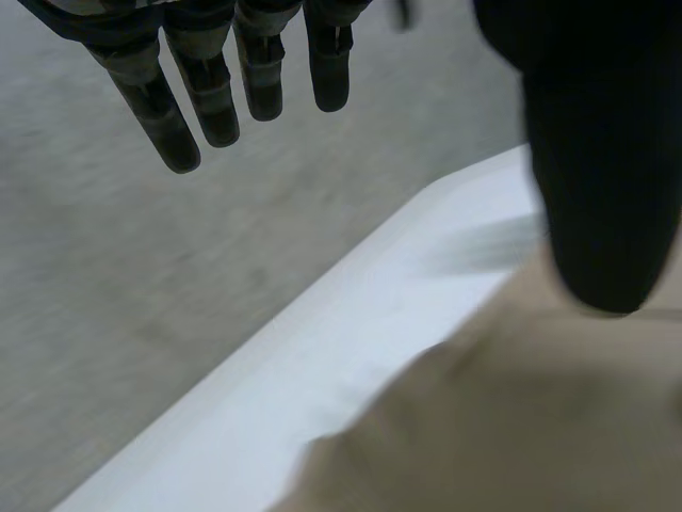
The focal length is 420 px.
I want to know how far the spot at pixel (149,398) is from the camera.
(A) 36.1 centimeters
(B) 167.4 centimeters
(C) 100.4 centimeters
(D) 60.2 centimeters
D

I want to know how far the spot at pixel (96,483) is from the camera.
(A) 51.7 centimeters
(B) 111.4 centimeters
A

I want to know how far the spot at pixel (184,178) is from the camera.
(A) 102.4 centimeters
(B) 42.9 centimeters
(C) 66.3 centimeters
C

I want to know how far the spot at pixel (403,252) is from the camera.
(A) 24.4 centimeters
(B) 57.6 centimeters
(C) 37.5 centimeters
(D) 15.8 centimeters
B

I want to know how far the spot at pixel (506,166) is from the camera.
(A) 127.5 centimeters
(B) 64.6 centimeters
B

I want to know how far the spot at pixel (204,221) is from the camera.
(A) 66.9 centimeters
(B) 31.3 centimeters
A

